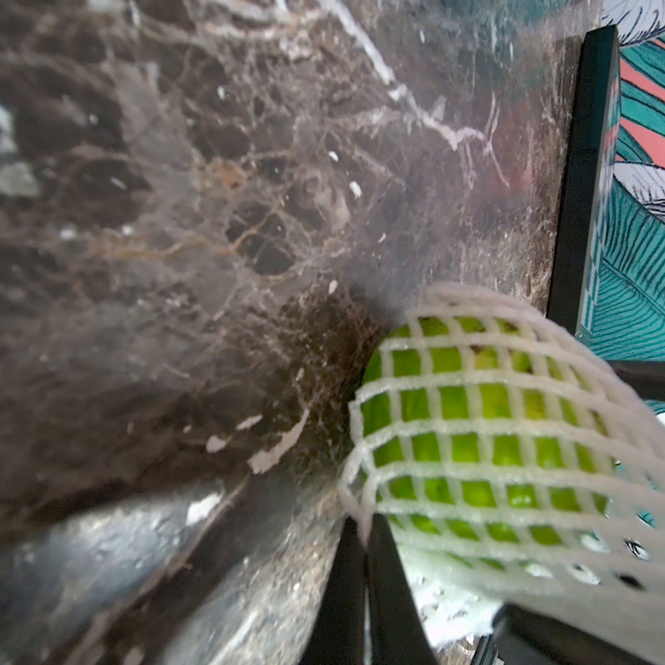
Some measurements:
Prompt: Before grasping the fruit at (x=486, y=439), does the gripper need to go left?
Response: Nope

